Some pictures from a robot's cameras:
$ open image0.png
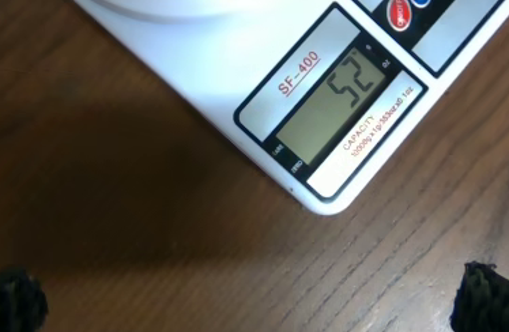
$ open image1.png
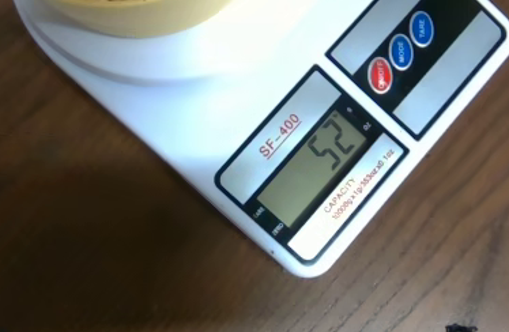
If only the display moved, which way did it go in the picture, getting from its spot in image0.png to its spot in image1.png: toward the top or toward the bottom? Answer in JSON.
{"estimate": "toward the bottom"}
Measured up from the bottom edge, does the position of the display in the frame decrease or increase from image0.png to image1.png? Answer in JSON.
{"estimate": "decrease"}
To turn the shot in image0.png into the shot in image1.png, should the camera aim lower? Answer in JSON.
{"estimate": "no"}
